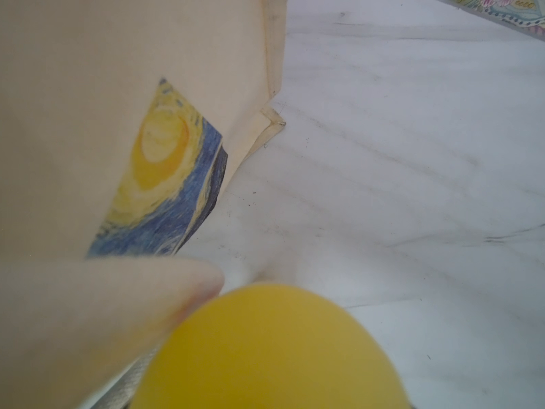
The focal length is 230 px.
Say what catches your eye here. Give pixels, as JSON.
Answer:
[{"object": "yellow cap", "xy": [266, 347]}, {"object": "cream strap", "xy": [72, 312]}]

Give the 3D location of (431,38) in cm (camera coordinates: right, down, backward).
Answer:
(20.5, -20.0, -29.2)

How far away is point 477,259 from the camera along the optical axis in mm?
243

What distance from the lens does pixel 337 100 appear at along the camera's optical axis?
272mm

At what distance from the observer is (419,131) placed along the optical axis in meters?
0.27

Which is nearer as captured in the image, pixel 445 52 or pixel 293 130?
pixel 293 130

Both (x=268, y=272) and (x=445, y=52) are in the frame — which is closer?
(x=268, y=272)

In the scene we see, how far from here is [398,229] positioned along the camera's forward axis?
0.806 feet

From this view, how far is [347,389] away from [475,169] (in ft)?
0.98

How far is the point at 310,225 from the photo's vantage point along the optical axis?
24.4cm

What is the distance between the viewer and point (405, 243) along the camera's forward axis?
0.24 metres

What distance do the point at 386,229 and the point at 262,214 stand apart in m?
0.13

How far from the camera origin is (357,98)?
27.3 cm

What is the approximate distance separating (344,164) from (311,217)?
0.226ft

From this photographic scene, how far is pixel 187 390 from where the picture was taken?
62 millimetres

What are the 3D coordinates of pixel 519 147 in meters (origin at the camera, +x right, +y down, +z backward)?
(0.284, -0.062, -0.267)

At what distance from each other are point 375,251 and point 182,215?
20.3cm
